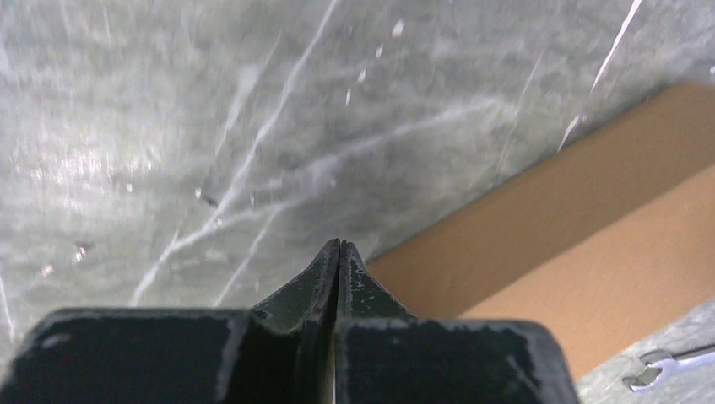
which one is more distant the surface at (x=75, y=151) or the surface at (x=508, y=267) surface at (x=508, y=267)
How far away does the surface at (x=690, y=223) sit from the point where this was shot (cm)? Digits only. 14.6
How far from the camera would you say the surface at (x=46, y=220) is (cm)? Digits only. 12.6
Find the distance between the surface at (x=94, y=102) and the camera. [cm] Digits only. 11.5
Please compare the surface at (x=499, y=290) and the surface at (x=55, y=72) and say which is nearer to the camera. surface at (x=55, y=72)
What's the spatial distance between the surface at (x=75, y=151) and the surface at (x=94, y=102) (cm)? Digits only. 1.8
